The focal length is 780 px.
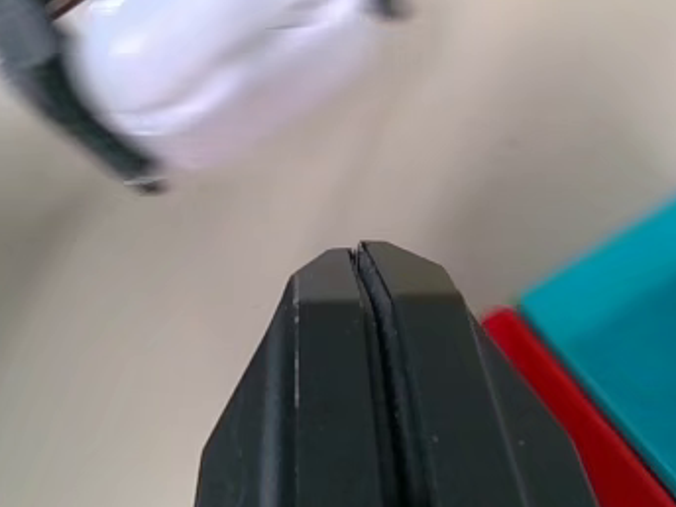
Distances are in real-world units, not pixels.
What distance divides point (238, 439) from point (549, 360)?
118mm

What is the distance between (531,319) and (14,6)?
0.131 meters

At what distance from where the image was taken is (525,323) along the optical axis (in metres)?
0.177

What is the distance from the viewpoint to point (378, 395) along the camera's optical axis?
68mm

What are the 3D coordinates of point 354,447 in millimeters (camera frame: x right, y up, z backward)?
(1, -15, -62)

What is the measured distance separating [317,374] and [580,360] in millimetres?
141

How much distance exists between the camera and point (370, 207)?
23.8 centimetres

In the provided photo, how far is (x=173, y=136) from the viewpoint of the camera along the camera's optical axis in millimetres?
152

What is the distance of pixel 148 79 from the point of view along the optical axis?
145 millimetres

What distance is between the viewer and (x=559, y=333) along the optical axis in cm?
19.2

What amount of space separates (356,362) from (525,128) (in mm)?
188

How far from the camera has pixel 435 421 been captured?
6.4cm

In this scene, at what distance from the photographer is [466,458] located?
0.203 feet

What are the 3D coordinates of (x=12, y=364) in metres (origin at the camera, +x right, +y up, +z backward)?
(-0.102, -0.035, -0.241)

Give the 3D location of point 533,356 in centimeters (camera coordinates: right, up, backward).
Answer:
(4.3, -2.2, -17.1)

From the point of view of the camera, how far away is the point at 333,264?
91 millimetres
